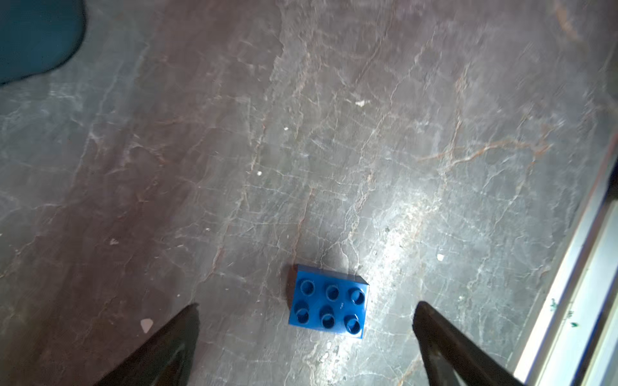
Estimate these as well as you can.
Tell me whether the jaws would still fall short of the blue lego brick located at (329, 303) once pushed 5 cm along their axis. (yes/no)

no

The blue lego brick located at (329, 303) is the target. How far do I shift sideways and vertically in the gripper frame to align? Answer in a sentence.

In the gripper frame, pointing the fingers straight at the blue lego brick located at (329, 303) calls for a shift of 16 mm to the right and 34 mm down.

